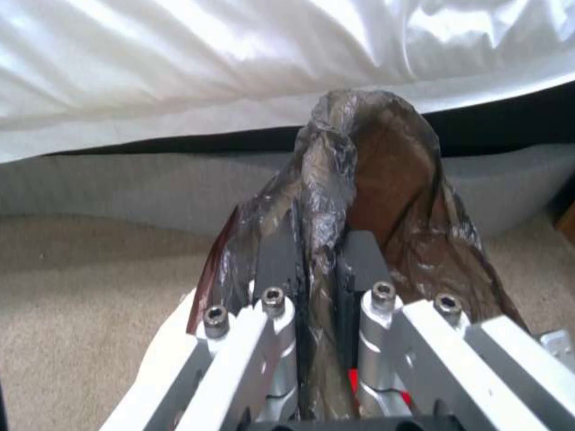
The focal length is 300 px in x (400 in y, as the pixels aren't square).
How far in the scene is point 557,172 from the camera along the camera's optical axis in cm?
66.6

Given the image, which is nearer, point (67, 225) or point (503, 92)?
point (503, 92)

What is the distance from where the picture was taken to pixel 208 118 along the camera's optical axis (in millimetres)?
400

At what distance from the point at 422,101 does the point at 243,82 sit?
251 mm

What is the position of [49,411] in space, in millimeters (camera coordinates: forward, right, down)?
(466, -379, 235)

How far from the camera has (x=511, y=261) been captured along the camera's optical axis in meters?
0.726

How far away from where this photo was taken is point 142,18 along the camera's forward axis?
320 mm

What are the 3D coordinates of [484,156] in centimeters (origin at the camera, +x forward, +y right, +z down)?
(58.9, 39.1, -8.8)

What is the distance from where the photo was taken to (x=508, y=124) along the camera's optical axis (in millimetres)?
535

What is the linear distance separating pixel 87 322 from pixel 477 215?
0.815 metres

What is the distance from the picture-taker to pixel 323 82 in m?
0.384

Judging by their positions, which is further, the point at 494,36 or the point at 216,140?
the point at 216,140

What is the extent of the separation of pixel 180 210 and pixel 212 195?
8.3cm

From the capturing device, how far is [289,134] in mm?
498

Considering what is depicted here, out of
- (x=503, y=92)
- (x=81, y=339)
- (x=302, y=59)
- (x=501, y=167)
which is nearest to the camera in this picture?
(x=302, y=59)

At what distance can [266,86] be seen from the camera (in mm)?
375

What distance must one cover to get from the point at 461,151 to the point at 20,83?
2.242ft

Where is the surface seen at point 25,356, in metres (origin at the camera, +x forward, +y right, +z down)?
(0.502, -0.450, 0.181)

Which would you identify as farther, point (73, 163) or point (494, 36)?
point (73, 163)

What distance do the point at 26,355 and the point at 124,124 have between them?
1.214 feet

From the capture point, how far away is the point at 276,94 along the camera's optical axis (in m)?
0.385

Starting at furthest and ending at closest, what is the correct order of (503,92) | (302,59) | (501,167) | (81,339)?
(501,167), (81,339), (503,92), (302,59)

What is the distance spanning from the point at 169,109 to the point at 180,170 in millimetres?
161
